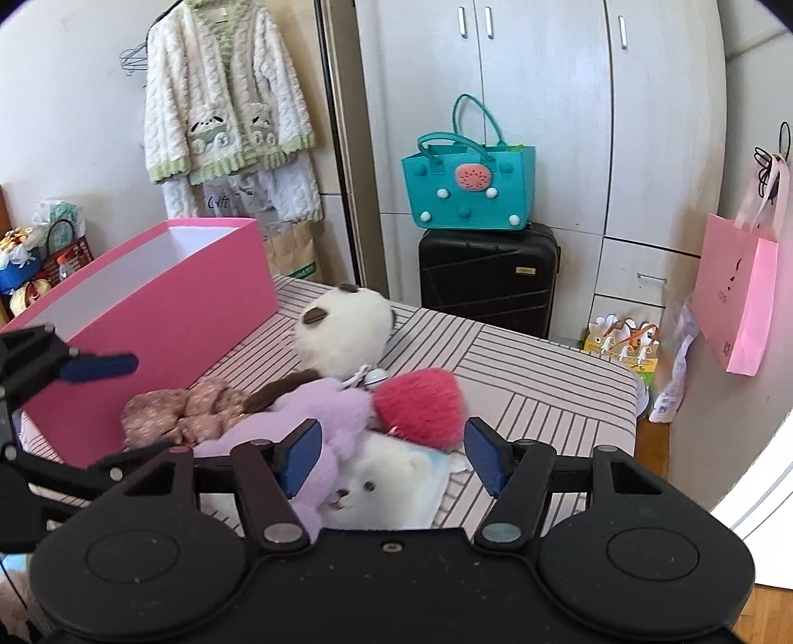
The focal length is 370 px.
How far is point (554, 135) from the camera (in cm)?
75.9
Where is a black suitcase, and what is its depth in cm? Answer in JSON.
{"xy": [496, 278], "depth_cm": 83.5}
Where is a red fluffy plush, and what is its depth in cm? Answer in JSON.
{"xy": [417, 405], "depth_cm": 22.1}
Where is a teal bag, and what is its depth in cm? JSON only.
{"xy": [464, 184], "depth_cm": 75.7}
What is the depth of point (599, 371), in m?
0.271
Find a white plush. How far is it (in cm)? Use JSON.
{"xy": [392, 486], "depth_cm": 18.9}
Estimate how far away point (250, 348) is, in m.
0.339
